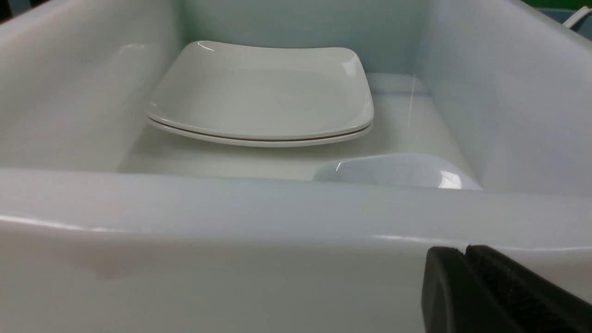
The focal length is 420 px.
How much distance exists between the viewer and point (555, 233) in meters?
0.131

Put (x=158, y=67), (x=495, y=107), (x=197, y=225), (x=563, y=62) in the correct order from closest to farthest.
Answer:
(x=197, y=225) < (x=563, y=62) < (x=495, y=107) < (x=158, y=67)

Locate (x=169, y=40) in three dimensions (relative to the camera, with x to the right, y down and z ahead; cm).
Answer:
(-16.0, -16.3, 52.1)

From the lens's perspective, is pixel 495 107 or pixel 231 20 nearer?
pixel 495 107

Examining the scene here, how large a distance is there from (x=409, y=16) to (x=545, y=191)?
337 mm

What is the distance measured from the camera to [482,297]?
9.1cm

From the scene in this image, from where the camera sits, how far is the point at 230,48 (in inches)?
22.38

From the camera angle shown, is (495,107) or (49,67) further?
(495,107)

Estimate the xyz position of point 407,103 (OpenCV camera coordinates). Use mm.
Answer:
(138, -86, 525)

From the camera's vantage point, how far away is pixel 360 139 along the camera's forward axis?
0.448 metres

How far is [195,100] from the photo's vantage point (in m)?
0.474

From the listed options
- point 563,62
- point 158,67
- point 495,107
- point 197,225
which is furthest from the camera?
point 158,67

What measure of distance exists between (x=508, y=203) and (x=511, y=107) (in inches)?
9.51

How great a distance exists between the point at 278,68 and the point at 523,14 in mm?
290

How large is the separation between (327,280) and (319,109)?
347 mm

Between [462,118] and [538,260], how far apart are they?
340 millimetres

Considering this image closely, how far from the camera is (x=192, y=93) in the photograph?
486mm

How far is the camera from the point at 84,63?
13.18 inches

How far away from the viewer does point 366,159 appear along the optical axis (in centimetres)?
33.1

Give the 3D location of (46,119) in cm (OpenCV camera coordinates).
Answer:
(-17.3, -3.6, 28.9)

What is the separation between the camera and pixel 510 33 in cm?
35.9

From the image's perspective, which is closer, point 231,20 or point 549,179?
point 549,179

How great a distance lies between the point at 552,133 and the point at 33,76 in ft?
1.160
